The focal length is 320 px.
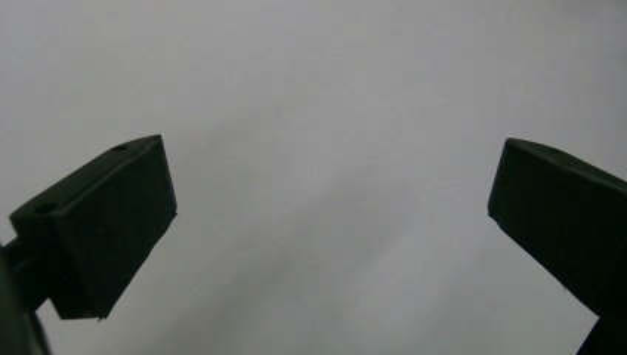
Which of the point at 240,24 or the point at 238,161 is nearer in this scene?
the point at 238,161

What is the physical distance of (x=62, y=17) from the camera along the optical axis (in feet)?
0.714

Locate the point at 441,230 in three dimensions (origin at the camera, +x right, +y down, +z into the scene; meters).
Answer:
(0.068, 0.028, 0.171)

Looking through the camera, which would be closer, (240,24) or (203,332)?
(203,332)

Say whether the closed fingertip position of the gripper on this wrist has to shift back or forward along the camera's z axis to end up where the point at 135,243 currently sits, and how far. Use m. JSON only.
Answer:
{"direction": "back", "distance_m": 0.036}

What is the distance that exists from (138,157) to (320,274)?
4.08 inches

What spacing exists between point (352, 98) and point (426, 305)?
130 mm

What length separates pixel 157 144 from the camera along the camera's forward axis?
81mm

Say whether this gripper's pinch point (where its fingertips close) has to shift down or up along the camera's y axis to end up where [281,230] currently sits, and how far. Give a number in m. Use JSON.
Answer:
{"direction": "down", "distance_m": 0.031}

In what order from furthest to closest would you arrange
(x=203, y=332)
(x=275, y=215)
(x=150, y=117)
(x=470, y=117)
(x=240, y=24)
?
(x=240, y=24) > (x=470, y=117) > (x=150, y=117) > (x=275, y=215) > (x=203, y=332)

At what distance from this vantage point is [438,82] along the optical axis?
0.742 ft

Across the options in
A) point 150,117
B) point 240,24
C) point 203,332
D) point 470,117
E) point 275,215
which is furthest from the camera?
point 240,24

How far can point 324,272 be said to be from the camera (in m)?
0.153

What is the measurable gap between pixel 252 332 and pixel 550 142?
8.53 inches

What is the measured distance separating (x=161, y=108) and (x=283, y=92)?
74 mm

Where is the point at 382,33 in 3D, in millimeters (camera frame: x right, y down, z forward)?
(53, -111, 245)

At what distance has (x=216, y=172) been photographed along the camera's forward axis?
0.173 metres

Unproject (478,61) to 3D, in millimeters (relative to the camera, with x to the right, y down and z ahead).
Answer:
(125, -88, 242)

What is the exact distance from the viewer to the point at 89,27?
0.215 meters

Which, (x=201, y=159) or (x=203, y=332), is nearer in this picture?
(x=203, y=332)

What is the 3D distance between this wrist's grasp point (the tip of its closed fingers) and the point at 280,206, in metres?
0.067

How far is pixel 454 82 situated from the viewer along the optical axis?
22.8cm

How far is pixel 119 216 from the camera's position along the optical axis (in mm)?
66

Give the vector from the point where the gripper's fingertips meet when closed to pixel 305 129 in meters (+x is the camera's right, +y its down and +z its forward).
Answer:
(-0.010, -0.024, 0.086)

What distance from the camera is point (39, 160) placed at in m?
0.165

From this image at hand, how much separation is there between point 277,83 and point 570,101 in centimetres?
21.2

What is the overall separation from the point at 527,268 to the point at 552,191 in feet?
0.395
